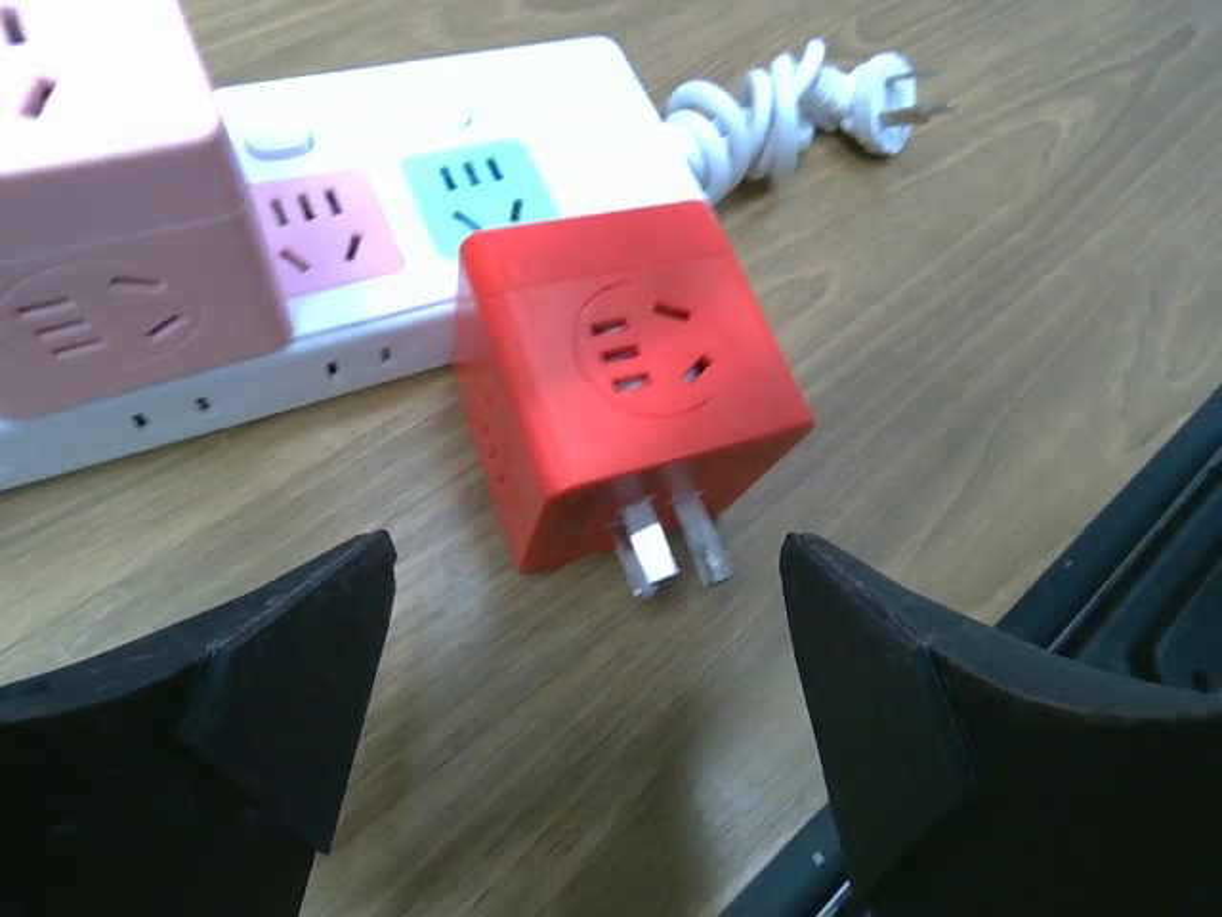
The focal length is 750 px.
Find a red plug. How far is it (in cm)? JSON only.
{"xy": [625, 381], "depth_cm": 14.6}
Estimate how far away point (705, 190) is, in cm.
22.8
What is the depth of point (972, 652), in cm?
8.6
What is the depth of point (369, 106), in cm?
19.4
